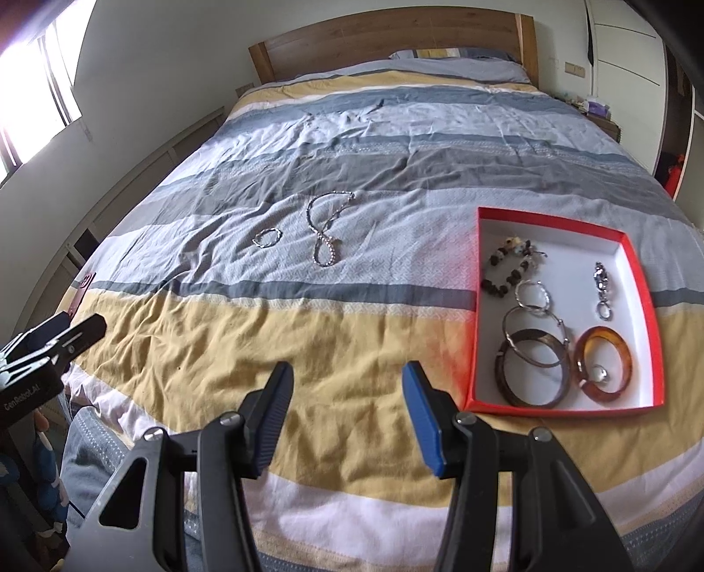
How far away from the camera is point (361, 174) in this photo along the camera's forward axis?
0.426m

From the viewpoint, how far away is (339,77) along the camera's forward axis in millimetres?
1064

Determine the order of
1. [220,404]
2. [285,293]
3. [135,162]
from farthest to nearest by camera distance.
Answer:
[135,162], [285,293], [220,404]

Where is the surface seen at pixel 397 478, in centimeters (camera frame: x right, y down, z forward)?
(3.6, 13.4, 16.3)

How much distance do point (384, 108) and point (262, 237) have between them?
650mm

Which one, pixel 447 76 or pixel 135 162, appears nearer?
pixel 447 76

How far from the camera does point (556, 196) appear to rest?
0.947 ft

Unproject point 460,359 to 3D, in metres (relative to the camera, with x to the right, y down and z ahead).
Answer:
(0.093, 0.052, 0.206)

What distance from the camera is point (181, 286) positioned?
347mm

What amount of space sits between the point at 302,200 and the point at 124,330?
1.215 ft

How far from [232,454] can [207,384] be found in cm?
20.4

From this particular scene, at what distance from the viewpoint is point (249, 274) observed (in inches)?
12.76

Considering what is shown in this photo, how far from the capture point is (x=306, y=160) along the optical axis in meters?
0.505

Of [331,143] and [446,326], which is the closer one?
[446,326]

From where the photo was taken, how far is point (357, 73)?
3.419 ft

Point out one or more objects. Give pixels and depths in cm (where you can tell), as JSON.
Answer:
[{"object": "striped bedspread", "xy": [308, 361], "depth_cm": 23.5}, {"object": "bead necklace", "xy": [324, 229]}, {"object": "red tray", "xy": [643, 282]}, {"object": "small bracelet", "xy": [266, 238]}]

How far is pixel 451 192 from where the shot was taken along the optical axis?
344 millimetres

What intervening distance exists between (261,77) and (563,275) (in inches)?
82.11
